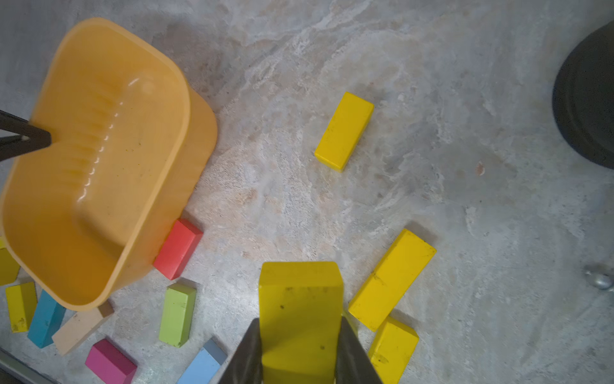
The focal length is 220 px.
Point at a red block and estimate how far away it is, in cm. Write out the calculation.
Position in the image: (180, 244)
Endpoints: (163, 274), (191, 223)
Apparent size = √((191 − 163)² + (274 − 223)²) = 58 px
Real size ≈ 6.2 cm
Depth = focal length × real size ÷ apparent size = 220 × 6.2 ÷ 58 = 23.5 cm
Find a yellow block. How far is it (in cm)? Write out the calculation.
Position in the image: (355, 109)
Endpoints: (329, 124), (358, 139)
Apparent size = √((358 − 329)² + (139 − 124)²) = 33 px
Real size ≈ 3.0 cm
Depth = focal length × real size ÷ apparent size = 220 × 3.0 ÷ 33 = 20.0 cm
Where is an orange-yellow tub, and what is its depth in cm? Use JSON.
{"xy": [97, 194], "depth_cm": 27.8}
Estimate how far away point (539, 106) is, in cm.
18.6
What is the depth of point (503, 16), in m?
0.193
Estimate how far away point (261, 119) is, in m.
0.238
